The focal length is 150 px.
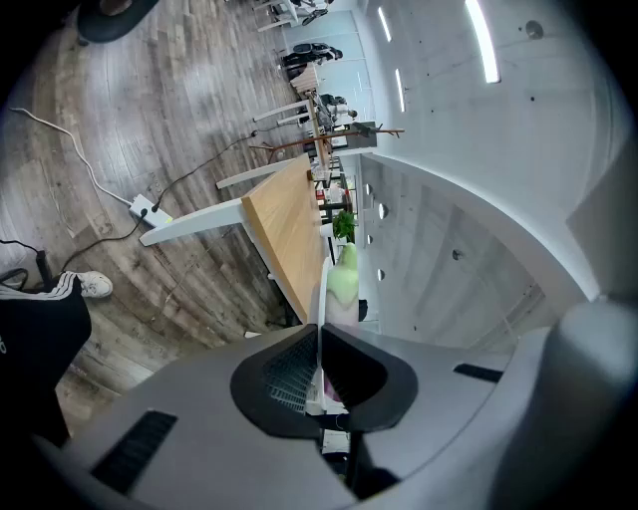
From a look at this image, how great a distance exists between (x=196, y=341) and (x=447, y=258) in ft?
15.75

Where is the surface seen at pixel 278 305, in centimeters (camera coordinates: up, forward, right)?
(-69.3, 186.6, -51.4)

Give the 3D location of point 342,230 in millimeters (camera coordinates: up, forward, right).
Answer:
(147, 1003, 164)

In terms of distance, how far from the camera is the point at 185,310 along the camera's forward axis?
69.9 cm

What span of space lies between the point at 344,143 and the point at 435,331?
5977 mm

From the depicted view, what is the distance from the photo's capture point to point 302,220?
654mm

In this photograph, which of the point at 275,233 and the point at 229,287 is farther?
the point at 229,287

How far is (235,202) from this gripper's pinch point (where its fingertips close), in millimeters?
341

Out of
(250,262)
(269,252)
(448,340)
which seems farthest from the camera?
(448,340)

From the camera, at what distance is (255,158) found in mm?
1510

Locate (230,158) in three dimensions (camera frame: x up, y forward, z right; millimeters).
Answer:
(848, 1122, -789)

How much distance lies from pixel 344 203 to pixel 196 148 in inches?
47.92

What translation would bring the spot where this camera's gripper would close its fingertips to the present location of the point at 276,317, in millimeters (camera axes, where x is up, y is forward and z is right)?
(-767, 1662, -529)

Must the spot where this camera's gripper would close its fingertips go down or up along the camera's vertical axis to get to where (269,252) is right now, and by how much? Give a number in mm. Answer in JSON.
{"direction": "up", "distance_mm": 53}

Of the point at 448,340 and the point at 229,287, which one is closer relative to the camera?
the point at 229,287

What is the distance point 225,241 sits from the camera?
109.4cm

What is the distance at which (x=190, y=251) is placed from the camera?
2.574ft

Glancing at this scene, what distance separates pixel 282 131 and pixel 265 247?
291.5 cm

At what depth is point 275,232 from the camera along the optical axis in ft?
1.28

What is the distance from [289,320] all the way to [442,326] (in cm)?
433.4

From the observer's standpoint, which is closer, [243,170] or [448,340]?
[243,170]

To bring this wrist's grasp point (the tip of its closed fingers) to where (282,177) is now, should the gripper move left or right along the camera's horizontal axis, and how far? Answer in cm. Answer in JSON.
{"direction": "left", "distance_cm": 12.4}

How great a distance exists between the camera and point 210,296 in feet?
2.96

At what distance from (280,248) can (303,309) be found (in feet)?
0.93

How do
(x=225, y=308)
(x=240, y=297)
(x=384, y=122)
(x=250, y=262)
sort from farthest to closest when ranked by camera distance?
(x=384, y=122) → (x=250, y=262) → (x=240, y=297) → (x=225, y=308)

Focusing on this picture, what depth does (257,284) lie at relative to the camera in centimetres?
147.6

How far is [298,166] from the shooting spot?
25.25 inches
